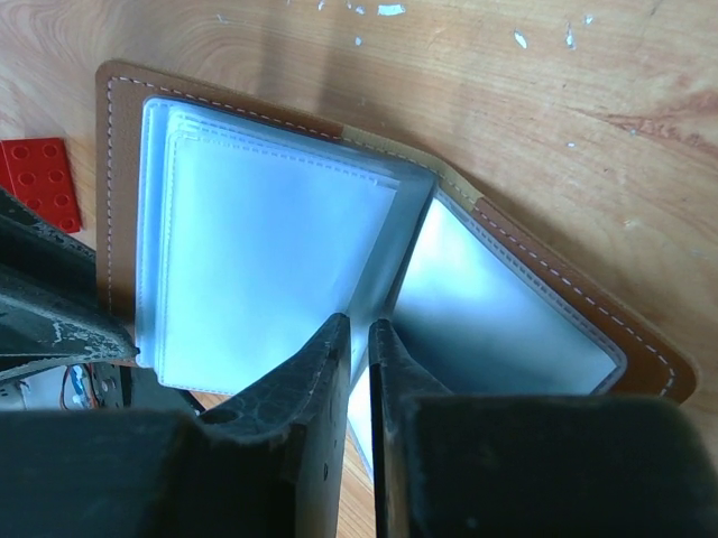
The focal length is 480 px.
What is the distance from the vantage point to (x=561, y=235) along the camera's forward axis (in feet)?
0.35

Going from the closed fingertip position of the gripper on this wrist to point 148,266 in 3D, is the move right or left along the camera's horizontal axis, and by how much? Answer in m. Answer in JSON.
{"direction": "left", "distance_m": 0.059}

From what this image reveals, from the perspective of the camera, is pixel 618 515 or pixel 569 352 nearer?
pixel 618 515

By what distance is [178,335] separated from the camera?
0.15m

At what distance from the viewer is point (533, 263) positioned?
0.11m

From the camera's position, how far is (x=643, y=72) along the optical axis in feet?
0.29

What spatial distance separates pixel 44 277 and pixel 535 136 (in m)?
0.14

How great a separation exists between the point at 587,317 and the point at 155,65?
8.08 inches

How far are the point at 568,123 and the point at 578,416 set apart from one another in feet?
0.27

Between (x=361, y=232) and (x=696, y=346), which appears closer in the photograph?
(x=696, y=346)

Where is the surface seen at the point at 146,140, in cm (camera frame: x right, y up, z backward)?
(-5.1, 3.1, -11.8)

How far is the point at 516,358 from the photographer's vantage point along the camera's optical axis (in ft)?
0.37

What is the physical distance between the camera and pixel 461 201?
11.9 cm

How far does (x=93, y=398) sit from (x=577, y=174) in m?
0.41

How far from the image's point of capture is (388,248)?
0.427 ft

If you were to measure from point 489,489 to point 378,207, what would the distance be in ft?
0.32

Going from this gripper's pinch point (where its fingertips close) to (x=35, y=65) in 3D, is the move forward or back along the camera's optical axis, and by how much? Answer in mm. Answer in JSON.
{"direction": "forward", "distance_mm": 175}

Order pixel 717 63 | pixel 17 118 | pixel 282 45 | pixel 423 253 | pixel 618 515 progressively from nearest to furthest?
pixel 618 515, pixel 717 63, pixel 423 253, pixel 282 45, pixel 17 118

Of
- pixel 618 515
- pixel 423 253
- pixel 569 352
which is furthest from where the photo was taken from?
pixel 423 253

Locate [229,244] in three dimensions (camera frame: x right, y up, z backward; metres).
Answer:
(-0.034, 0.006, -0.130)

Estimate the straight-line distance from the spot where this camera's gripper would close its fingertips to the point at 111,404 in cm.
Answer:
29.4

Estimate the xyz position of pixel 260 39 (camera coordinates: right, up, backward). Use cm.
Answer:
(-3.2, 7.6, -16.1)

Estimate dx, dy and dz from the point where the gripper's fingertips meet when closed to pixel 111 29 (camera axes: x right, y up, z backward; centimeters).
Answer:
(-11.9, 13.3, -8.5)

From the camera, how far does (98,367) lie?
1.208 ft

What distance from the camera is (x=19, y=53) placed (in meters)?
0.34

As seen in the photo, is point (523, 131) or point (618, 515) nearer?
point (618, 515)

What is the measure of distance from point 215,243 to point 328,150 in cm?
4.0
